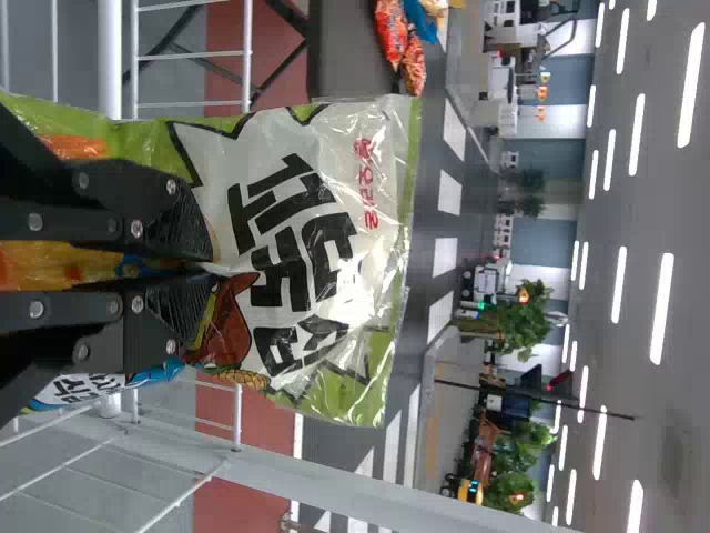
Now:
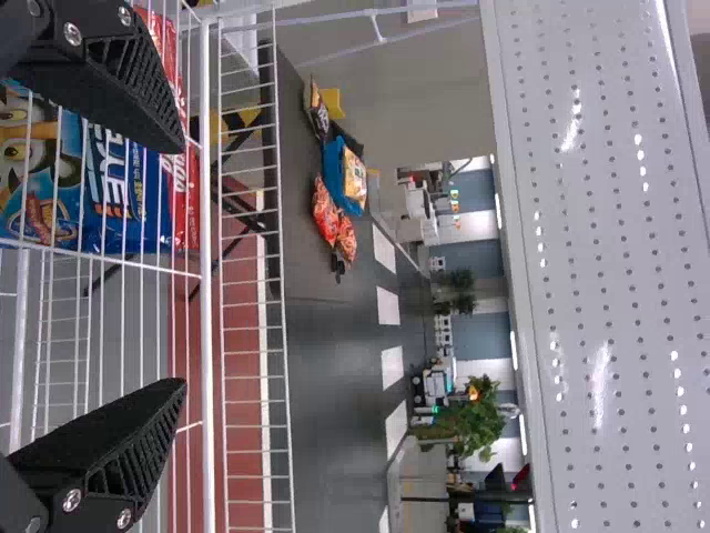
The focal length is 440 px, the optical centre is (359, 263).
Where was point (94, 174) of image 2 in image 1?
out of view
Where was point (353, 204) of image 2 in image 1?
[428, 23]
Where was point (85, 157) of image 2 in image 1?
out of view
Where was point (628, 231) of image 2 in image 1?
out of view
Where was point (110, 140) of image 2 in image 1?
out of view
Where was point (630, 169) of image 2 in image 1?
out of view
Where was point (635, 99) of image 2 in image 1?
out of view
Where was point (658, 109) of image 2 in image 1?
out of view
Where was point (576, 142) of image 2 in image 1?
out of view
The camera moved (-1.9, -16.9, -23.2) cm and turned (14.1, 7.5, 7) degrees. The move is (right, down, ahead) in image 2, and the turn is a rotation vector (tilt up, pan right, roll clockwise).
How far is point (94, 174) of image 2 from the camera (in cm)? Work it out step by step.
Match in image 1: out of view, so can't triangulate
Estimated depth ≈ 43.7 cm
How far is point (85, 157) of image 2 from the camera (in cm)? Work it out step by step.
Match in image 1: out of view, so can't triangulate
Estimated depth ≈ 42.9 cm
